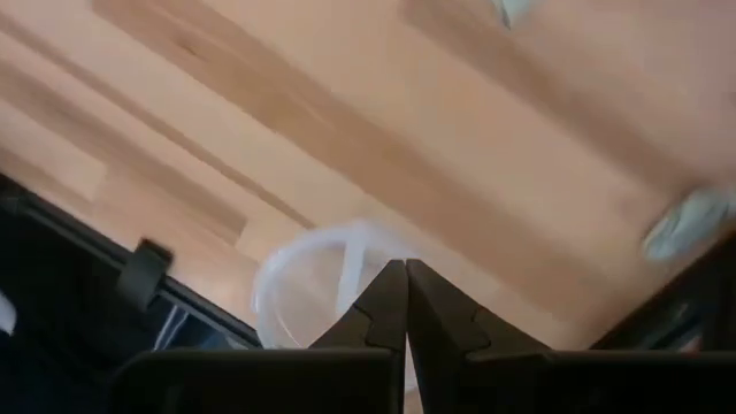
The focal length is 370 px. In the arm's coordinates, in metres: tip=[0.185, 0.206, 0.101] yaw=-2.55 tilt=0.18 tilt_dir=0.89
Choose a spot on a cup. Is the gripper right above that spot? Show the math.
Cup: pixel (301, 285)
Going straight down, the gripper lands at: (423, 162)
Gap right in the image: about -0.078 m
Gap up in the image: about -0.092 m
Image right, in the arm's axes = (cos(yaw), sin(yaw)) = (cos(-2.55), sin(-2.55)) = (-0.830, -0.558)
Image up, in the arm's axes = (-sin(yaw), cos(yaw)) = (0.558, -0.830)
Move = gap right * image right + gap up * image up = -0.078 * (-0.830, -0.558) + (-0.092) * (0.558, -0.830) = (0.013, 0.120) m
Target = tip + move = (0.185, 0.206) + (0.013, 0.120) = (0.198, 0.326) m
Length of the move = sqrt(0.013^2 + 0.120^2) = 0.121 m
Lined up (within 0.02 m)? 0.121 >= 0.02, so no
